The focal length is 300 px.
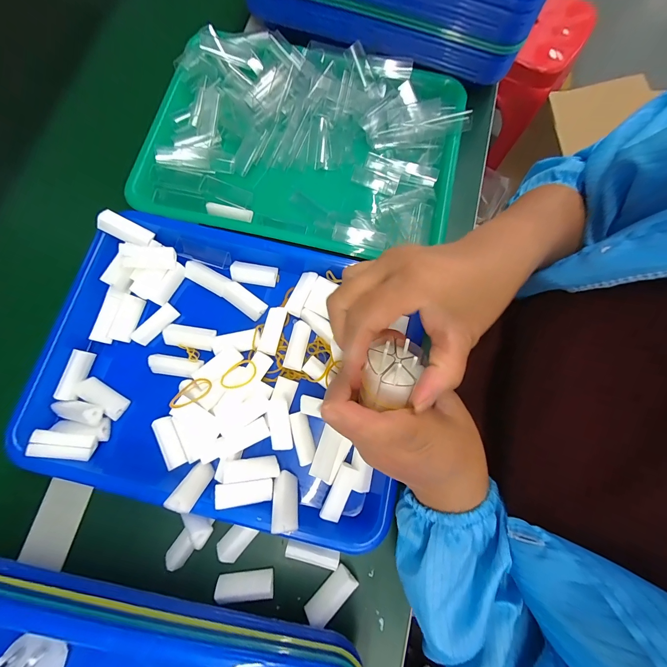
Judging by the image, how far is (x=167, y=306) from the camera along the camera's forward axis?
304 mm

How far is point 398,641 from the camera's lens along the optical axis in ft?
0.821

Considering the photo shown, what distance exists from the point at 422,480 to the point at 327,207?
277 mm

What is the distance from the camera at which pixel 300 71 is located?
347mm

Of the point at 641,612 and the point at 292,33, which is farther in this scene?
the point at 292,33

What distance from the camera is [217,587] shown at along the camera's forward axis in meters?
0.250

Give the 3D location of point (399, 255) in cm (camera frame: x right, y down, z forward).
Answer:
(3.9, -4.6, 17.9)

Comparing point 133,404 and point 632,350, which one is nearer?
point 632,350

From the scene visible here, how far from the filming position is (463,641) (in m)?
0.196

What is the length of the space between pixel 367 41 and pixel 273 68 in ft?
0.374

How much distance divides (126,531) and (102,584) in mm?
54

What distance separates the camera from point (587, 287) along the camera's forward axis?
18.7 centimetres

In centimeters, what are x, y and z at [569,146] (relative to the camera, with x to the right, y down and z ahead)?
(56.0, -44.4, 72.0)

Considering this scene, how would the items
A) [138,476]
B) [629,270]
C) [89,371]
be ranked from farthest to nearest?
1. [89,371]
2. [138,476]
3. [629,270]

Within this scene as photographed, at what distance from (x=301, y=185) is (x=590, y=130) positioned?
76.2 centimetres

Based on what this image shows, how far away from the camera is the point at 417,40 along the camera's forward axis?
33.8 centimetres

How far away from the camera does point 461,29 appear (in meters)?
0.317

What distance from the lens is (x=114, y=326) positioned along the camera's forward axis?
0.292 metres

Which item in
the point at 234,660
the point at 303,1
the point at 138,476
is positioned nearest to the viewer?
the point at 234,660

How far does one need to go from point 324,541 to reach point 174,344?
0.221 m

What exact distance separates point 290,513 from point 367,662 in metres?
0.138

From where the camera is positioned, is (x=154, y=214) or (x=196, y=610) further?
(x=154, y=214)

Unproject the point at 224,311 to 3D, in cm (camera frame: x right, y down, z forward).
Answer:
(-11.3, -2.3, 31.5)
